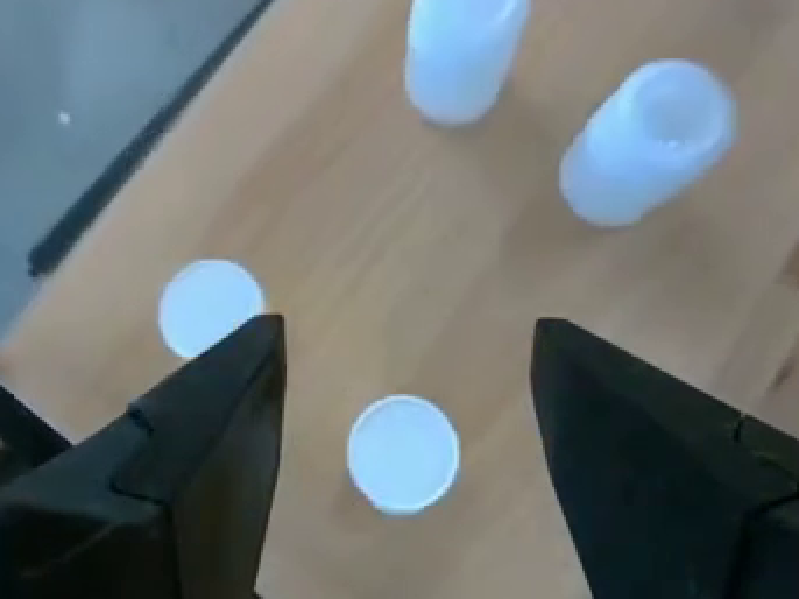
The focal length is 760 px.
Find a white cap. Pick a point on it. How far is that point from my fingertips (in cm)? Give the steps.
Where the fingertips would meet: at (424, 355), depth: about 11.0 cm
White cap: at (404, 437), depth: about 17.8 cm
Ahead = object depth - fingertip depth = 17.8 - 11.0 = 6.8 cm
Right of the fingertips: about 0.2 cm
Down from the fingertips: about 3.1 cm
Distance = sqrt(ahead^2 + right^2 + down^2) = sqrt(6.8^2 + 0.2^2 + 3.1^2) = 7.5 cm
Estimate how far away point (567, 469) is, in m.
0.093
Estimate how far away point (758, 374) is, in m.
0.379
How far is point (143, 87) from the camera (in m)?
1.320
